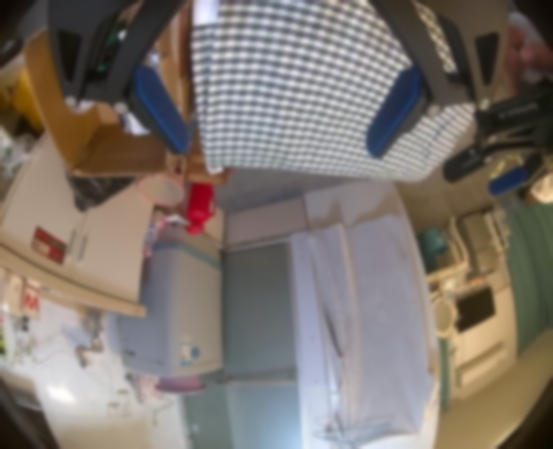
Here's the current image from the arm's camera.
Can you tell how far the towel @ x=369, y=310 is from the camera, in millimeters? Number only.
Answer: 920
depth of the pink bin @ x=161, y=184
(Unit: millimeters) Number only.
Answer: 939
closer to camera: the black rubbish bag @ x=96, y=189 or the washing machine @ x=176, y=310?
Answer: black rubbish bag
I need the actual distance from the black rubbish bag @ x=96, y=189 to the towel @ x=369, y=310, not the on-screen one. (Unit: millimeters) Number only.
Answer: 1292
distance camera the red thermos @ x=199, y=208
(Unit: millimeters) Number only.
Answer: 1002
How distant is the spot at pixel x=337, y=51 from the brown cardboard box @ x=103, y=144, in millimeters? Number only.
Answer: 435
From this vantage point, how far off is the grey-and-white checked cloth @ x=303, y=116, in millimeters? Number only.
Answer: 340
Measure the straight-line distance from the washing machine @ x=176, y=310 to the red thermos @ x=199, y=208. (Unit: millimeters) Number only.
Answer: 502
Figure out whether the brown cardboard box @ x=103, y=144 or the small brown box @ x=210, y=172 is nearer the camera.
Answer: brown cardboard box
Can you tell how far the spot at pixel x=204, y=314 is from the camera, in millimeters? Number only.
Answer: 1010
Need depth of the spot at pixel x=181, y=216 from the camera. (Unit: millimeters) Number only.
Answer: 1036
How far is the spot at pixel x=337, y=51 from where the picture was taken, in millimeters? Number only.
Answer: 234
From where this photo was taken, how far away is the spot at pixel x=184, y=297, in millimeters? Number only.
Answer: 901
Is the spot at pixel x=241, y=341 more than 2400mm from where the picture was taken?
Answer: no
